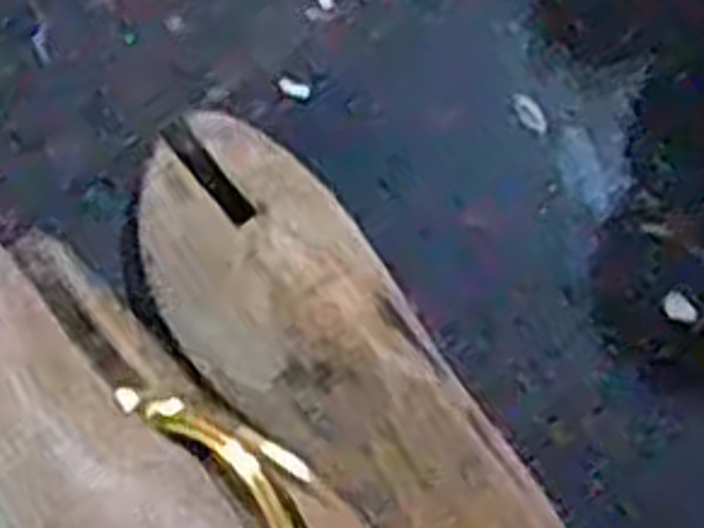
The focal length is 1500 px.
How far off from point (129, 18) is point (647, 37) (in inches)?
8.67

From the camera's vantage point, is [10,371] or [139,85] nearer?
[10,371]

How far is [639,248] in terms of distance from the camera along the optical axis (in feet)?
2.001

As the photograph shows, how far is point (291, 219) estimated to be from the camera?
1.890 ft

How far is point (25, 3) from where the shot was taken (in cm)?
64.9

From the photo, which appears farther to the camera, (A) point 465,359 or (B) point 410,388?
(A) point 465,359

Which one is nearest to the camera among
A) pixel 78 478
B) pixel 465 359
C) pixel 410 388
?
pixel 78 478

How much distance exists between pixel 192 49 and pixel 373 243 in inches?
4.77

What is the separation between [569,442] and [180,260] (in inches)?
6.48

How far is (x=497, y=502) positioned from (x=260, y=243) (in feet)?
0.444

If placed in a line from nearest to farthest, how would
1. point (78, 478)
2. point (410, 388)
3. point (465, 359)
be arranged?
1. point (78, 478)
2. point (410, 388)
3. point (465, 359)

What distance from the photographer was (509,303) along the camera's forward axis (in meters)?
0.603

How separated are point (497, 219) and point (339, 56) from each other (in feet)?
0.315

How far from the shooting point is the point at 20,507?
0.249 metres

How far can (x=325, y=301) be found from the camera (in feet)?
1.754

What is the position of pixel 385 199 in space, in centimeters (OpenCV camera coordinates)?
(1.4, -2.6, 61.0)

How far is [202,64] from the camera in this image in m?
0.639

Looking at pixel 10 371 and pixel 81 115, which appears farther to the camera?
pixel 81 115

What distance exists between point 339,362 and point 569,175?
153 millimetres

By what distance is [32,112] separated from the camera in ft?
2.078

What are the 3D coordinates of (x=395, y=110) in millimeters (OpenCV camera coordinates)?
(18, -64, 624)

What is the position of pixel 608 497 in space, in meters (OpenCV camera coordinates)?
(0.095, 0.086, 0.565)

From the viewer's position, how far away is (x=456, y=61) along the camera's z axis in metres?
0.631
